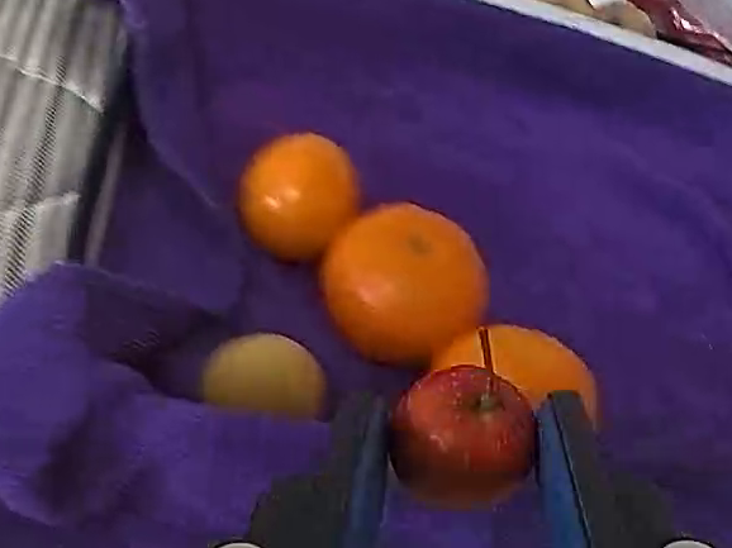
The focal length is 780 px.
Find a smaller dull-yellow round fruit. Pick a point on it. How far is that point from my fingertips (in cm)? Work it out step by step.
Where the fingertips would meet: pixel (458, 418), depth ≈ 13.1 cm
Smaller dull-yellow round fruit: pixel (264, 373), depth ≈ 15.6 cm
Forward = object depth - fingertip depth = 15.6 - 13.1 = 2.5 cm
Right of the fingertips ≈ -4.0 cm
Down from the fingertips ≈ -0.2 cm
Total distance = sqrt(forward^2 + right^2 + down^2) = sqrt(2.5^2 + (-4.0)^2 + (-0.2)^2) = 4.7 cm
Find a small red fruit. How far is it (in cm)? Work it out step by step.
Location: (460, 447)
Opposite edges: (462, 366), (462, 508)
Size in pixels = 508 - 366 = 142 px
Actual size ≈ 2.2 cm
Depth = focal length * actual size / size in pixels = 780 * 2.2 / 142 = 12.1 cm
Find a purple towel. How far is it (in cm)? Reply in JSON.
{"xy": [643, 208], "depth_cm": 29.9}
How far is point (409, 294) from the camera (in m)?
0.181
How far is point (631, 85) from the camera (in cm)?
33.9
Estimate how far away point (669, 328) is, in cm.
25.2
